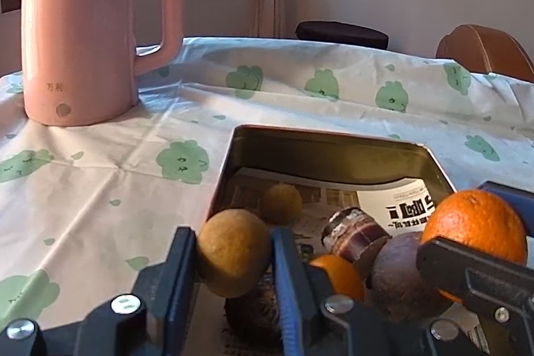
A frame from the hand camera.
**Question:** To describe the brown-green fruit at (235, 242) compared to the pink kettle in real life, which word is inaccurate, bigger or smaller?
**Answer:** bigger

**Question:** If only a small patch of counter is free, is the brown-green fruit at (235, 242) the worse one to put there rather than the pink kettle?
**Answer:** no

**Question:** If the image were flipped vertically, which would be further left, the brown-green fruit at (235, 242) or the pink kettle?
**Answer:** the pink kettle

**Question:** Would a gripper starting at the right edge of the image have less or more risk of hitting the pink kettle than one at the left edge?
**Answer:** less

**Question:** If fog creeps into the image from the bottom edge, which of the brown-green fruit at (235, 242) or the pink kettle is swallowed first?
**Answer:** the brown-green fruit

